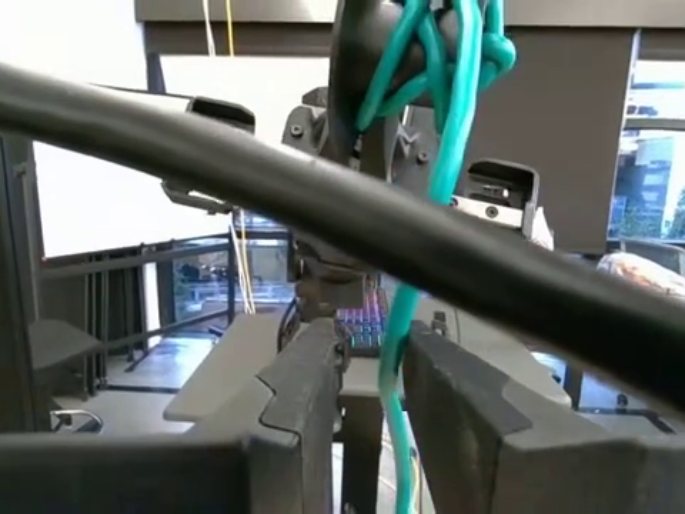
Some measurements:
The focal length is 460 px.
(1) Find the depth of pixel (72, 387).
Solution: 2.61 m
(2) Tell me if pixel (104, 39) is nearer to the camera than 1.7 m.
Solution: Nope
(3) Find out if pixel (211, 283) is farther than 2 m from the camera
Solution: Yep
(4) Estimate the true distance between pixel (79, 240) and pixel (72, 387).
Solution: 0.86 m
